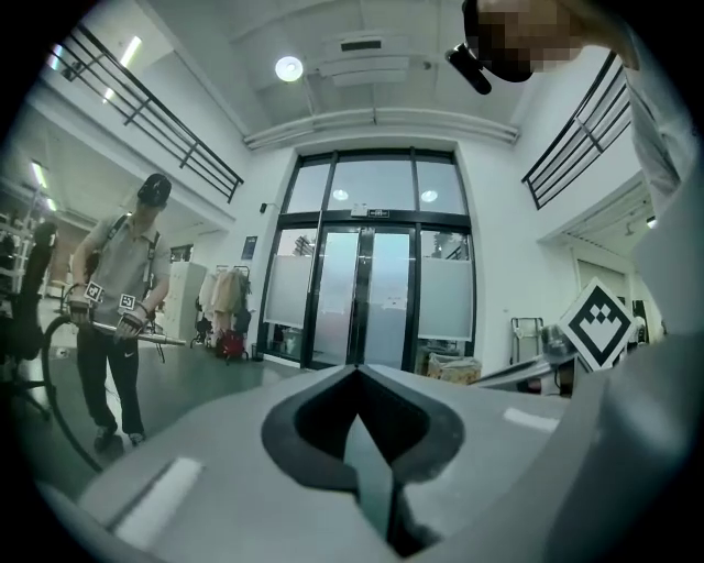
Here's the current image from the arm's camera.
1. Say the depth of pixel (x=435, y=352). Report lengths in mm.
~2103 mm
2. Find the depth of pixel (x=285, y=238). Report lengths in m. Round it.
~2.89 m
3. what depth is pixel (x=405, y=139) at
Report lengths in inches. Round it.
~101 in
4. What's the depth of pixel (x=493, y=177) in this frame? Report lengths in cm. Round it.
~210 cm
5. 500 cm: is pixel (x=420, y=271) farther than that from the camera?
No
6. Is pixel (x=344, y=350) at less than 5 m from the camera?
Yes
